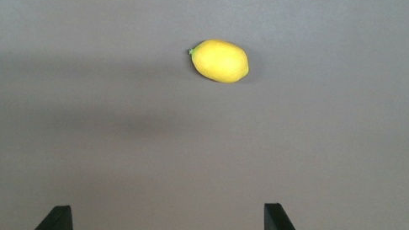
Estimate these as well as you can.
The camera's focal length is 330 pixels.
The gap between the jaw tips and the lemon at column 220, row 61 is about 33.4 centimeters.
